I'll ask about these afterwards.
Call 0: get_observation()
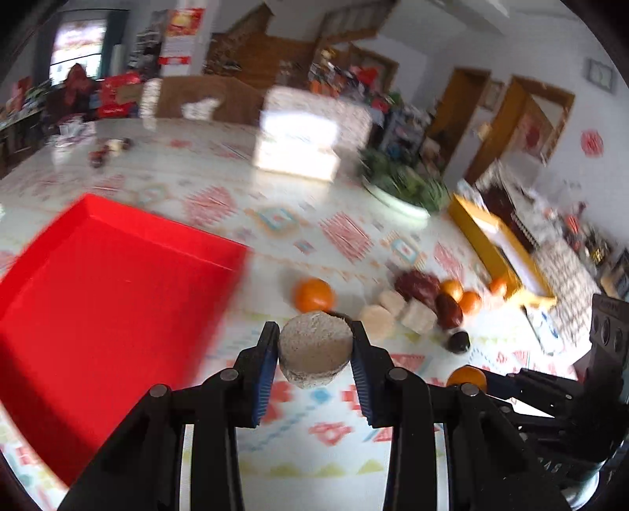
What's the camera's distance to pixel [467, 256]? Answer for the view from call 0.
39.8cm from the camera.
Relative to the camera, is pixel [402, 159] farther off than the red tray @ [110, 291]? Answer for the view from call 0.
Yes
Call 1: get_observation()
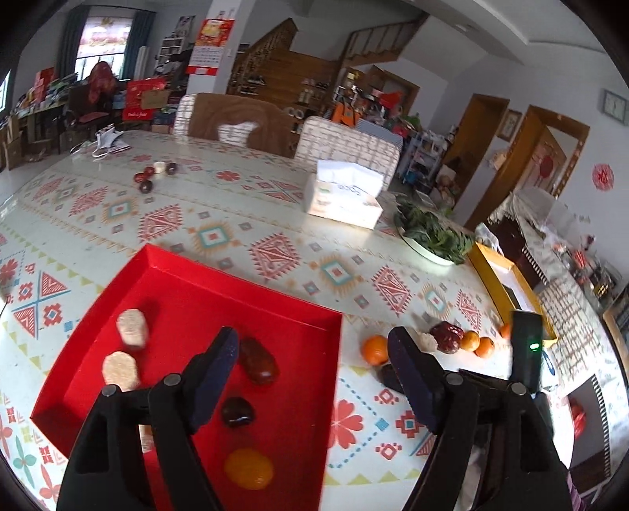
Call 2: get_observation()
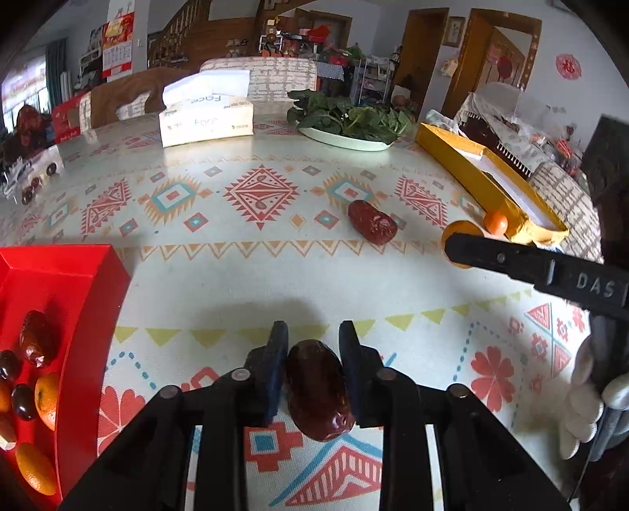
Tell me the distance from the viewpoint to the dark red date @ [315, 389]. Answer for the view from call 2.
Around 9.2cm.
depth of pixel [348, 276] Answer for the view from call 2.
Around 17.1cm.
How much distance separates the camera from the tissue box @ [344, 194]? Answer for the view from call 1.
Around 42.3cm.
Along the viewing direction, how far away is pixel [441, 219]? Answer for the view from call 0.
It's 47.9cm away.
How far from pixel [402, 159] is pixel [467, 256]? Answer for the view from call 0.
I get 364.3cm.
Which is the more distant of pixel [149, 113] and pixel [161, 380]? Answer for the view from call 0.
Looks like pixel [149, 113].
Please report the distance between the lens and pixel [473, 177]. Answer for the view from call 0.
Around 221.2cm.
